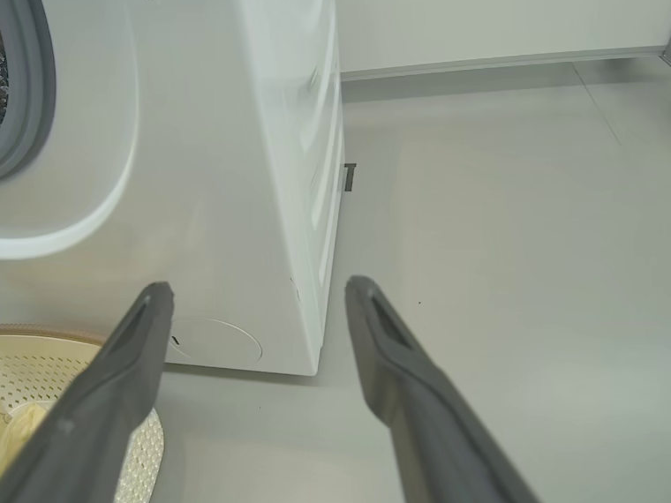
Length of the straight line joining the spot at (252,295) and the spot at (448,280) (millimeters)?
304 mm

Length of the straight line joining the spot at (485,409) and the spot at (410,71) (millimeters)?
605 mm

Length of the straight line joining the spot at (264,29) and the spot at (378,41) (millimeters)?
605 mm

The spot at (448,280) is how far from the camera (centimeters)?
59.2 cm

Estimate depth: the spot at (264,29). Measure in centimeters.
23.3 cm

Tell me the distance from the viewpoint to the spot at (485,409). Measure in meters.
0.476 m

